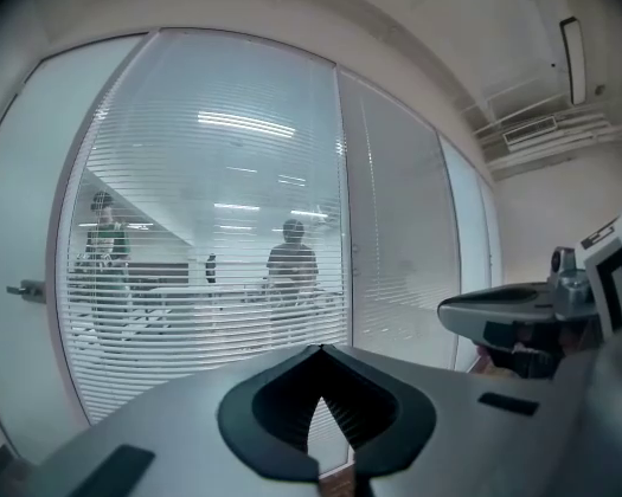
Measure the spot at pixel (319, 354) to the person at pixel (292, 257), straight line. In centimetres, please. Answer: The person at pixel (292, 257) lies at a distance from the spot at pixel (319, 354) of about 50.1cm.
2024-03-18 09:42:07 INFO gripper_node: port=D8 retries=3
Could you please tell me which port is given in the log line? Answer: D8
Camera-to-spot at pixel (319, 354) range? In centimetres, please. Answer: From the lens, the spot at pixel (319, 354) is about 9.4cm away.
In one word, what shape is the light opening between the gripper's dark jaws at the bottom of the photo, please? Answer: Triangular
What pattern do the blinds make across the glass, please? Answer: Thin horizontal stripes
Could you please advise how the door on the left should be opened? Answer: Gently, using its handle
